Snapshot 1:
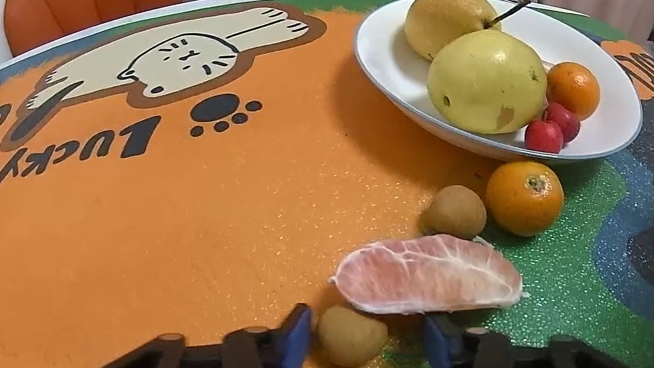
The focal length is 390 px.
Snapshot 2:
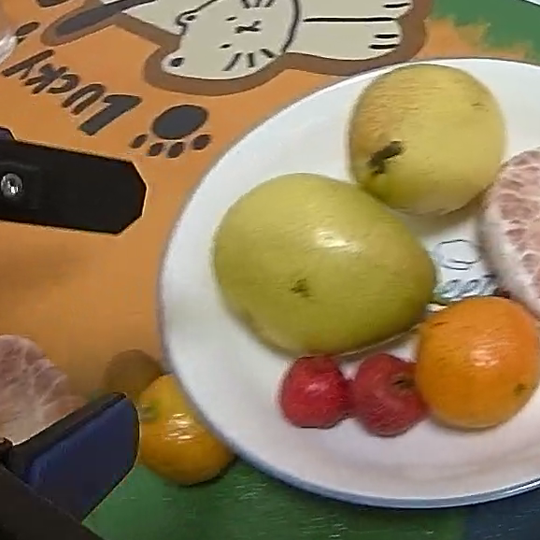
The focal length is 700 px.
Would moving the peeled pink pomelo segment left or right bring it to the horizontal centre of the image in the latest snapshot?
Right.
